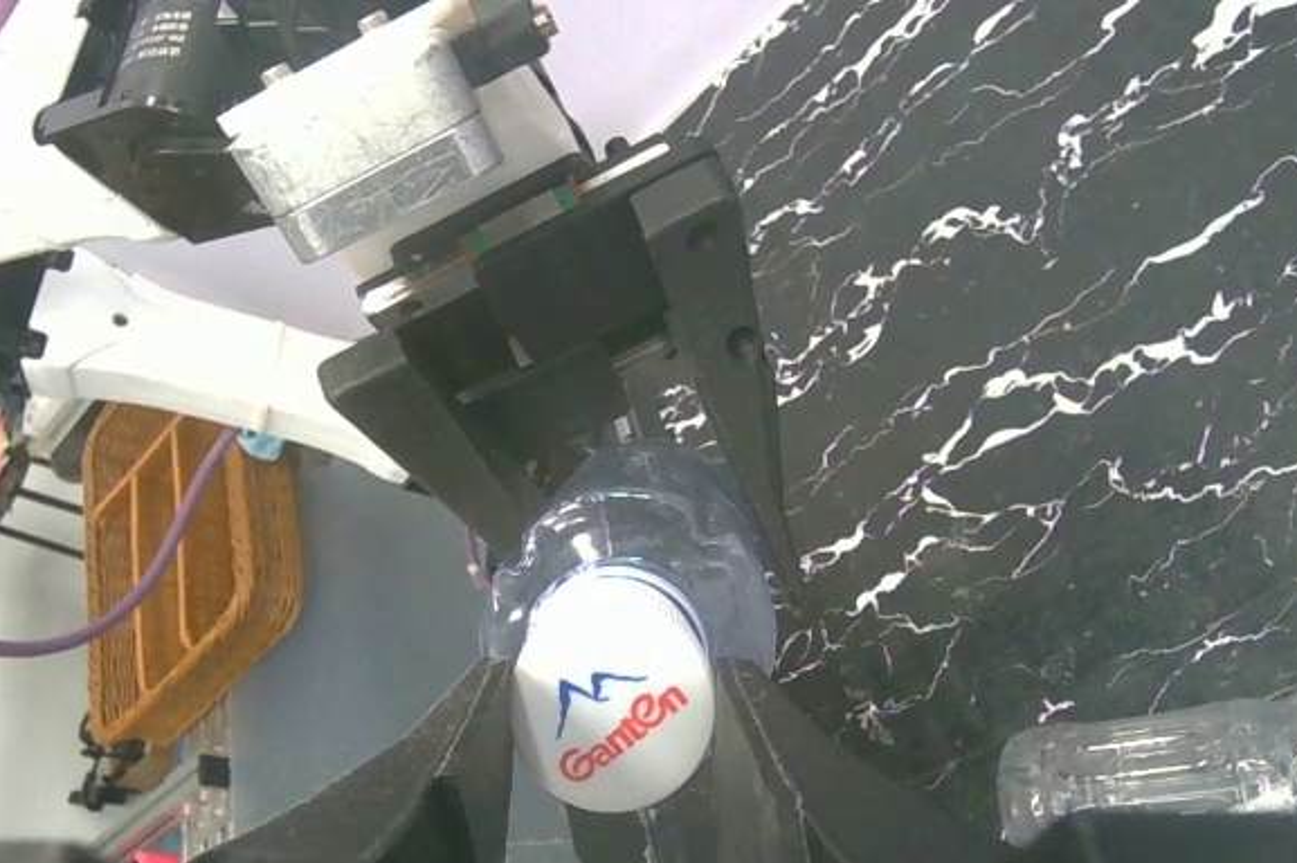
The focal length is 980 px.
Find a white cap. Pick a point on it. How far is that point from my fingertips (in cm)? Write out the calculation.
Where the fingertips would meet: pixel (616, 674), depth ≈ 14.9 cm
White cap: pixel (610, 664), depth ≈ 13.9 cm
Forward = object depth - fingertip depth = 13.9 - 14.9 = -1.0 cm
Right of the fingertips ≈ -0.1 cm
Down from the fingertips ≈ -0.3 cm
Total distance = sqrt(forward^2 + right^2 + down^2) = sqrt((-1.0)^2 + (-0.1)^2 + (-0.3)^2) = 1.0 cm
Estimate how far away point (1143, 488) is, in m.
0.417
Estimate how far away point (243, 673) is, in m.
0.893
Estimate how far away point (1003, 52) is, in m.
0.533
